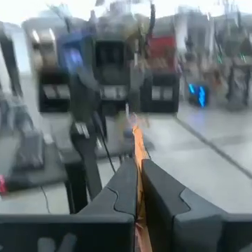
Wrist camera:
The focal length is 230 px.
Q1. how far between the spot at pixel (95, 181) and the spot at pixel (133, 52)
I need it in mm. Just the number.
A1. 427

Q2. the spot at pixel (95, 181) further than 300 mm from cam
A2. Yes.

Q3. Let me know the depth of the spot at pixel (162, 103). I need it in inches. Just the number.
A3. 12.8

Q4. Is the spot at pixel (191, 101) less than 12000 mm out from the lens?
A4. Yes.

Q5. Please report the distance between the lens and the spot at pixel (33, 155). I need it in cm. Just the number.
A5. 111.3

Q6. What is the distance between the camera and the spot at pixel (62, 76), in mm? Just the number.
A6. 296

